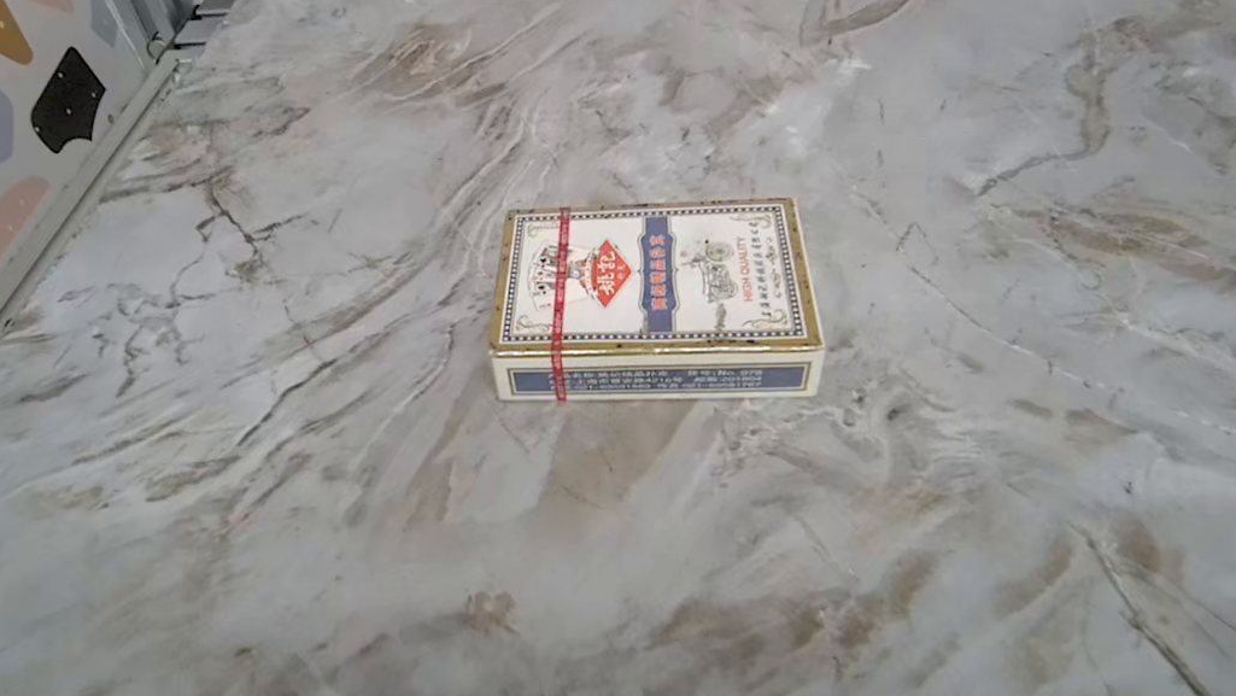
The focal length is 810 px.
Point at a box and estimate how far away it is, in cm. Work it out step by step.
Position in the image: (648, 300)
Edge pixels: (496, 302), (813, 297)
Span in pixels = sqrt((813 - 496)**2 + (302 - 297)**2) = 317 px
Physical span ~ 8.7 cm
Depth = focal length * physical span / span in pixels = 810 * 8.7 / 317 = 22.2 cm
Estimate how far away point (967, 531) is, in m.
0.191
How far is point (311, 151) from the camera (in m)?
0.327
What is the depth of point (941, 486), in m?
0.199
